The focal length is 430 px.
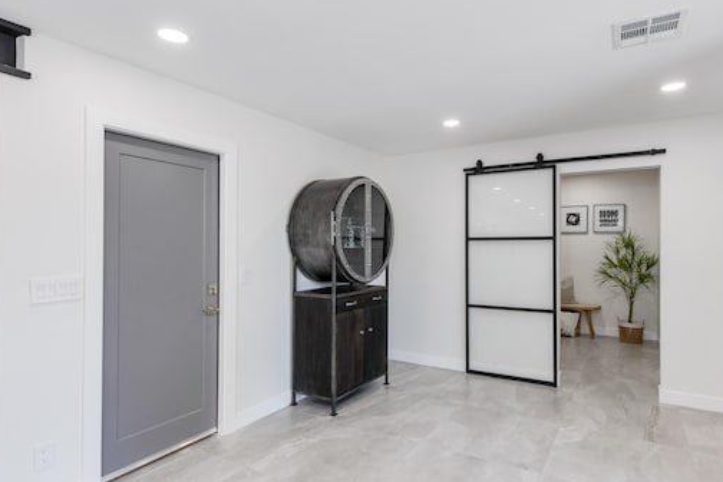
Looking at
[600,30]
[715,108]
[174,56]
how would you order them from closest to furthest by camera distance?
[600,30], [174,56], [715,108]

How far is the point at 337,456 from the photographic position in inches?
110

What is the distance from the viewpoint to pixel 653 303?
5721mm

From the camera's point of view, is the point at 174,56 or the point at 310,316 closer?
the point at 174,56

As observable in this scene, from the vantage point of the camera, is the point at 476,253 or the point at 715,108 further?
the point at 476,253

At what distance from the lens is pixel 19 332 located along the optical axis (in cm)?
221

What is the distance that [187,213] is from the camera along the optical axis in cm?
302

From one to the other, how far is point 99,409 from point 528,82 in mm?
3212

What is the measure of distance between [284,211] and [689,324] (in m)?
3.54

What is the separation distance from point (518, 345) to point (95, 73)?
159 inches

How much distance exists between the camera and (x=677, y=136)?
3.46m

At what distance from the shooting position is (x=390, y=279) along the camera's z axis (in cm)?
512

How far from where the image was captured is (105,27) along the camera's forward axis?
2.22 metres

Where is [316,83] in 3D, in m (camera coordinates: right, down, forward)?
(-0.29, -1.04, 2.88)

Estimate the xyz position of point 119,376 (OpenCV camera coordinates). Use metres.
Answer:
(-1.41, 0.80, 2.66)

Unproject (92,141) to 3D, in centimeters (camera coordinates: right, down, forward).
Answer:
(-145, -54, 246)

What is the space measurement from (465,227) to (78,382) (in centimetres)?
354

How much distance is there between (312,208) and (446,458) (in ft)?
6.99

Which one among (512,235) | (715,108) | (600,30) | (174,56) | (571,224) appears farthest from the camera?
(571,224)

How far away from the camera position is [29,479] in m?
2.23

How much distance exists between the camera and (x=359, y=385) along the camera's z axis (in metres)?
3.75

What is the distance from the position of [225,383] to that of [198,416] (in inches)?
10.5
